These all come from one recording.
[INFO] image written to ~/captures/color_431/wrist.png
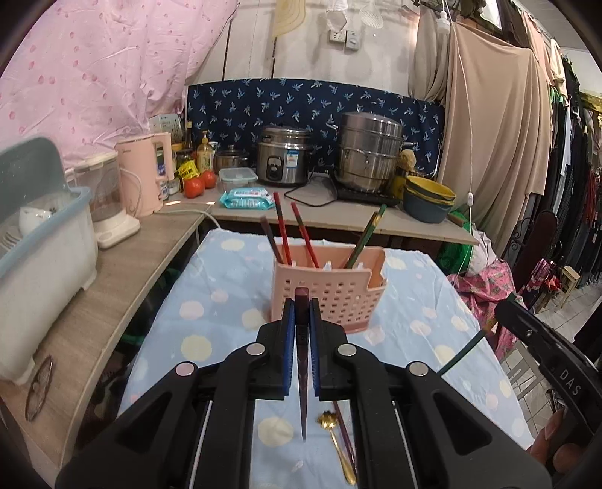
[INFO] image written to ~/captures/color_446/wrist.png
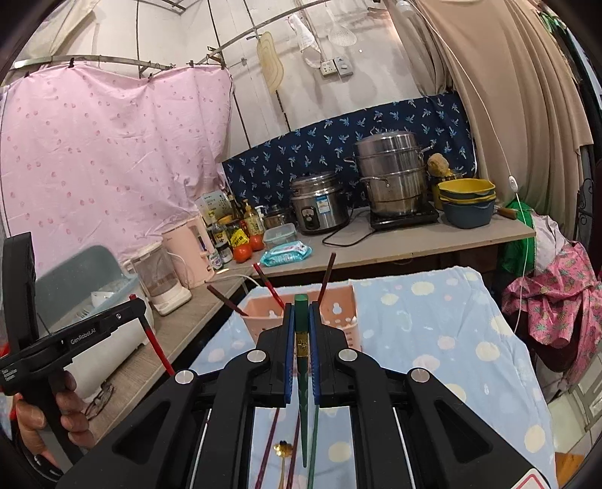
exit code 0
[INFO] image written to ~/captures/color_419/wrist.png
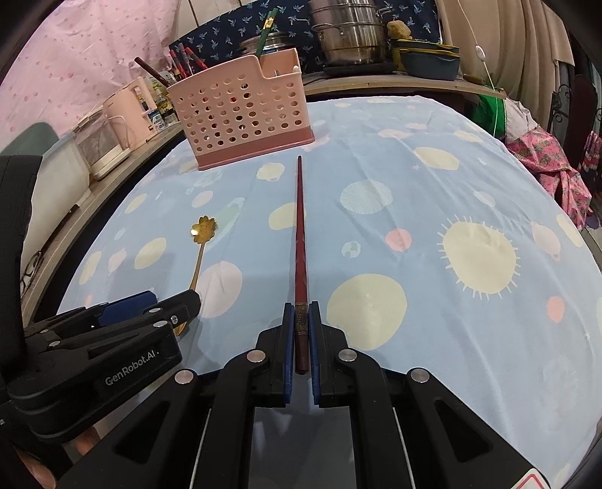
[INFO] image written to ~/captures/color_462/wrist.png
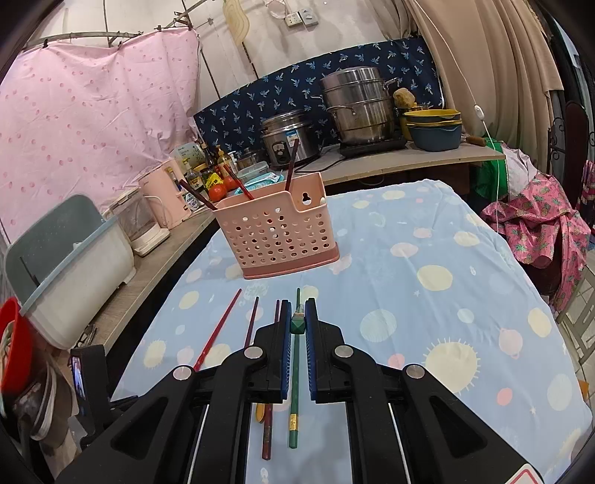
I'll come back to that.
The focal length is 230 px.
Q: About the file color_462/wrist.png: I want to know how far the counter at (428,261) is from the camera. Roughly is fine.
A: 321 millimetres.
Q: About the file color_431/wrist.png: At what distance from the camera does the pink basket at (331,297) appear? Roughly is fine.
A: 338 millimetres.
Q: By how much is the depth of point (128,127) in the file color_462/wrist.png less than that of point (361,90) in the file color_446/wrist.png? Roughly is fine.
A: 315 millimetres.
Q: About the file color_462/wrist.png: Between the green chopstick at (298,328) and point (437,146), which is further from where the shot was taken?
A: Point (437,146).
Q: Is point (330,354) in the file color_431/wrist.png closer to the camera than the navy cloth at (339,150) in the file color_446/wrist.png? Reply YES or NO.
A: YES.
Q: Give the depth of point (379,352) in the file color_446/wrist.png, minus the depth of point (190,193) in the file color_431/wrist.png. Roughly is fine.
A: -408 millimetres.
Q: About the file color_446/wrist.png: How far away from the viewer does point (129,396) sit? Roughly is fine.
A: 332 millimetres.
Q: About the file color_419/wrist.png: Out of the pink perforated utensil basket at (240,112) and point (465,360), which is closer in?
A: Point (465,360).
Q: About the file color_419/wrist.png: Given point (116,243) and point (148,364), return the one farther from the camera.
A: Point (116,243).
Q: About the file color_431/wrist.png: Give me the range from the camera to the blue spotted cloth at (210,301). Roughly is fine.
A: 410 millimetres.
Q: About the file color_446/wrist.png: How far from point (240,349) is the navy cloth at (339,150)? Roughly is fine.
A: 1053 millimetres.
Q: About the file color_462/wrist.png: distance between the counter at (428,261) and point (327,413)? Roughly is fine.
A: 262 millimetres.
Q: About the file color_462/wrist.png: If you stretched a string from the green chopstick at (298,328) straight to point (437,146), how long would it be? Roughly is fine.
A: 856 millimetres.
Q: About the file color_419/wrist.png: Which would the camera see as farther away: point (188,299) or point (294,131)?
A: Point (294,131).
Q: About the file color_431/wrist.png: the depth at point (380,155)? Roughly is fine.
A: 826 millimetres.
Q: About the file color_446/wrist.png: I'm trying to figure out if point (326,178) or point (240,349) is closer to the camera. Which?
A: Point (240,349).
